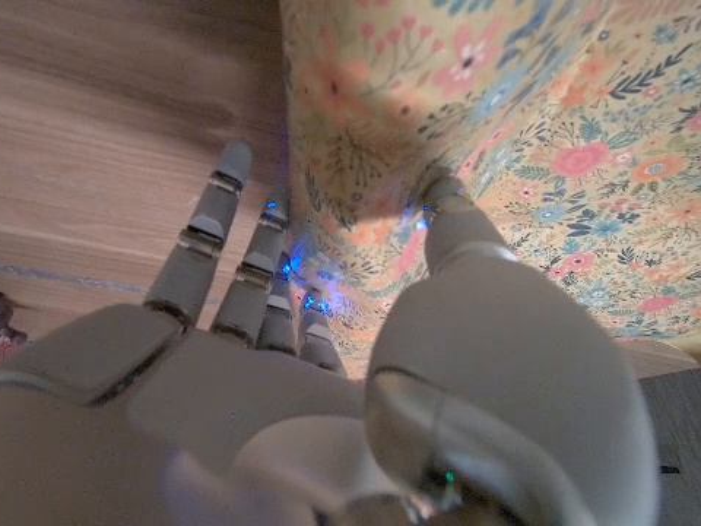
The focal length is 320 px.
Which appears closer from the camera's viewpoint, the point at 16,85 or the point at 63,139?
the point at 16,85

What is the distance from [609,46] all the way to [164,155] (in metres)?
0.213

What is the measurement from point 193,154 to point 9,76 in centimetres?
8.6

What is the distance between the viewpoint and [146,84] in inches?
5.79

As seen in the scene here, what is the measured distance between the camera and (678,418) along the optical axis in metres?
1.478

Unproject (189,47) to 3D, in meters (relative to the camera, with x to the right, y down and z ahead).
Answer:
(-0.070, -0.086, 0.136)

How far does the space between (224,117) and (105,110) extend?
6.2 centimetres

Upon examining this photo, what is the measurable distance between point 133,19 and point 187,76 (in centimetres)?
2.6

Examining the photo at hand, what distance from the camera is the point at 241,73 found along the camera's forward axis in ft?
0.480

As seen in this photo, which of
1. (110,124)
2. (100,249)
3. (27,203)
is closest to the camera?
(110,124)

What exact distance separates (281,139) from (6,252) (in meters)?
0.293

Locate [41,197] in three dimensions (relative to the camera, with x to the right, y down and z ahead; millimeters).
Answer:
(-218, -43, 206)

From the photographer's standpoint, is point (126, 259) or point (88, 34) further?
point (126, 259)

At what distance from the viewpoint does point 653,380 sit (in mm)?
1579

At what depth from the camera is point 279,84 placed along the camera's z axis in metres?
0.151

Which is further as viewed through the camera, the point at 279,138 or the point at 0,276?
the point at 0,276

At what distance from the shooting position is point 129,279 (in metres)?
0.304

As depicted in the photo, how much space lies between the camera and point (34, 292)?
12.93 inches

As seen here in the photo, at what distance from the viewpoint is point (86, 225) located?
233 millimetres

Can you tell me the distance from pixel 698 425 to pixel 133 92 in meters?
2.042

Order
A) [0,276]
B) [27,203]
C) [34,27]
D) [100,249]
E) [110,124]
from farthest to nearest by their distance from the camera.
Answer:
1. [0,276]
2. [100,249]
3. [27,203]
4. [110,124]
5. [34,27]

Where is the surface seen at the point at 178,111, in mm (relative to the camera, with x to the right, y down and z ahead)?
(-89, -72, 160)

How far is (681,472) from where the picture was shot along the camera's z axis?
4.710ft
